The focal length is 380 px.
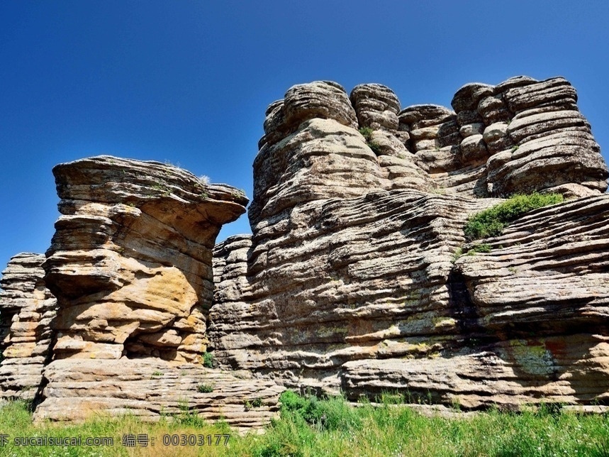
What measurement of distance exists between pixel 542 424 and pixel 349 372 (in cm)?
695

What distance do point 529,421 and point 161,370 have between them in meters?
14.0

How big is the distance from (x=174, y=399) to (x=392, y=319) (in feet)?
28.9

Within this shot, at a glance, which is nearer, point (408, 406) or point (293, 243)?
point (408, 406)

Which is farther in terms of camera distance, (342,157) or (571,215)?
(342,157)

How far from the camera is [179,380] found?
15.8 m

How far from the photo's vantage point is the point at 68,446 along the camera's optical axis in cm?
929

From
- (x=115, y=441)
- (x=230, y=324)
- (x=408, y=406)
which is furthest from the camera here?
(x=230, y=324)

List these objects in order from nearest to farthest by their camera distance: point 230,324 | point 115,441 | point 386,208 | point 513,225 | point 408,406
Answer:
point 115,441
point 408,406
point 513,225
point 386,208
point 230,324

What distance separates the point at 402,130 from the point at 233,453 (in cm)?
2885

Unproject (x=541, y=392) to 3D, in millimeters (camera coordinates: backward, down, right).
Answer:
(-10939, 4736, 6840)

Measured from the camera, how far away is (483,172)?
26755 millimetres

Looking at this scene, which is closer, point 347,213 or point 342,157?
point 347,213

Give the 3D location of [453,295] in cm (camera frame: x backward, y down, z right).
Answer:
(-1410, 248, 552)

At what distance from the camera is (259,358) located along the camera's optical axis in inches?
762

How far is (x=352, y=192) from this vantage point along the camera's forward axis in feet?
73.1

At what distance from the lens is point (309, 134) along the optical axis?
24293mm

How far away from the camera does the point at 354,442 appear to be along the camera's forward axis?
909cm

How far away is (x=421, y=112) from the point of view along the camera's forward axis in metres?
33.3

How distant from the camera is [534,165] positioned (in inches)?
832

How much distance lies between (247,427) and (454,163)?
80.8 feet

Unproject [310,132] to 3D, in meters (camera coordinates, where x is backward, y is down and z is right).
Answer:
(-24.34, -6.11, 0.41)

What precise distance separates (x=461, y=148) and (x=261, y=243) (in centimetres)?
1740
